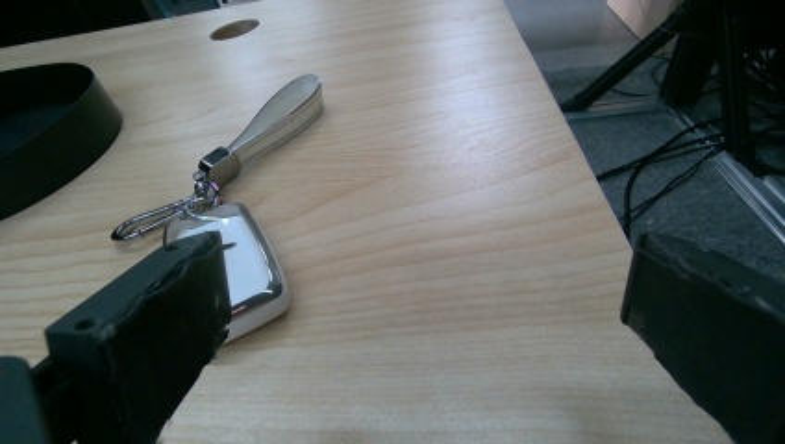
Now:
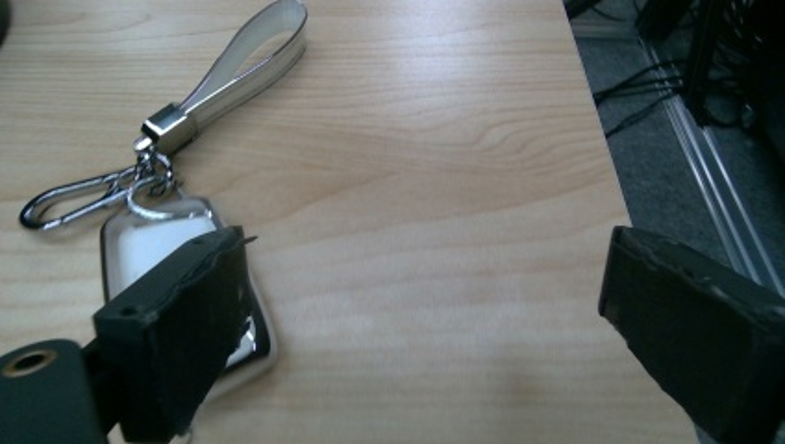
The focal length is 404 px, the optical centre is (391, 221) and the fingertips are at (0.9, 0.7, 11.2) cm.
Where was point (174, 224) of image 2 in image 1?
[217, 221]
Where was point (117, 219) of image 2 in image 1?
[177, 222]
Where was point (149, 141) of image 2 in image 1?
[203, 174]
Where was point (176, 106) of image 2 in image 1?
[224, 149]
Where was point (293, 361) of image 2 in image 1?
[306, 312]
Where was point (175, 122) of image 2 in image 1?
[222, 158]
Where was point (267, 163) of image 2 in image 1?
[291, 183]
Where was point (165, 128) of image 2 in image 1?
[215, 163]
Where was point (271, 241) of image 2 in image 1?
[290, 232]
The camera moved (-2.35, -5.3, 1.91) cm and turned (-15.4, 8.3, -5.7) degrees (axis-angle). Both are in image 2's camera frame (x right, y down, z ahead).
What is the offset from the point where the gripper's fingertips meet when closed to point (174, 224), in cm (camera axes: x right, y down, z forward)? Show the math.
Match in image 1: (217, 221)
Lens distortion: small
Corrected for the turn = (217, 221) rotated by (15.4, -8.3, 5.7) degrees = (139, 82)
Disparity in y = 82 - 224 = -142 px
Pixels from centre = 82 - 221 = -139 px
Depth = (focal length * move down - pixels from centre * move ahead) / disparity = (404 * (-5.3) - (-139) * 1.91) / (-142) = (-2141.2 - (-265.49)) / (-142) = -1875.71 / (-142) = 13.2 cm
Right of the camera = (x - centre x) * depth / focal length = (174 - 391) * 13.2 / 404 = -7.1 cm
Down from the camera = (y - centre y) * depth / focal length = (224 - 221) * 13.2 / 404 = 0.1 cm
Offset = (right, down, depth) - fingertips = (-7.1, 0.1, 13.2) - (0.9, 0.7, 11.2) = (-8.0, -0.6, 2.0) cm
Between the fingers? no
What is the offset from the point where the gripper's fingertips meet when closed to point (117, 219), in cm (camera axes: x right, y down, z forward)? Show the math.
Match in image 1: (177, 222)
Lens distortion: small
Corrected for the turn = (177, 222) rotated by (15.4, -8.3, 5.7) degrees = (89, 77)
Disparity in y = 77 - 219 = -142 px
Pixels from centre = 77 - 221 = -144 px
Depth = (focal length * move down - pixels from centre * move ahead) / disparity = (404 * (-5.3) - (-144) * 1.91) / (-142) = (-2141.2 - (-275.04)) / (-142) = -1866.16 / (-142) = 13.1 cm
Right of the camera = (x - centre x) * depth / focal length = (117 - 391) * 13.1 / 404 = -8.9 cm
Down from the camera = (y - centre y) * depth / focal length = (219 - 221) * 13.1 / 404 = -0.1 cm
Offset = (right, down, depth) - fingertips = (-8.9, -0.1, 13.1) - (0.9, 0.7, 11.2) = (-9.8, -0.8, 1.9) cm
Between the fingers? no
